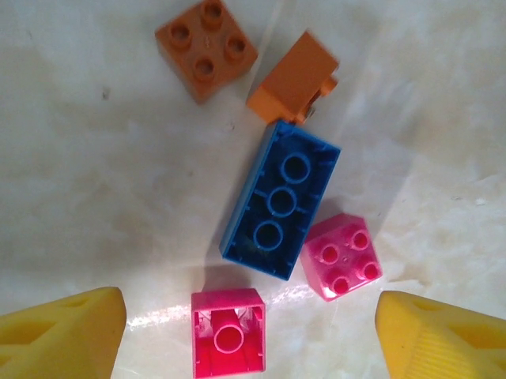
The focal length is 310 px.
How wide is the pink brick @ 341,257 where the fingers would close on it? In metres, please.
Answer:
about 0.03m
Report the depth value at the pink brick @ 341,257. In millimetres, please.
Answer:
about 146mm
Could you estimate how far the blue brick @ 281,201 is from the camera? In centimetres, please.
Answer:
about 14cm
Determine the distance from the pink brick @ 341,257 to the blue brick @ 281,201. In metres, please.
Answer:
about 0.04m
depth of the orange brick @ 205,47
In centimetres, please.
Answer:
about 13cm
